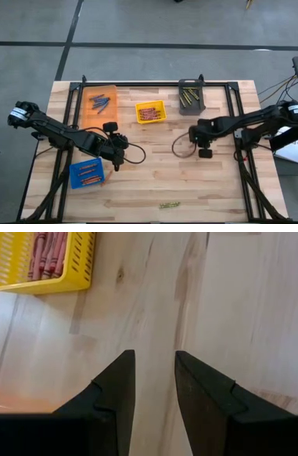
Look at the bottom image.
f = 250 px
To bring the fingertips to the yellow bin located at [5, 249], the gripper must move 156 mm left, 31 mm up and 200 mm forward.
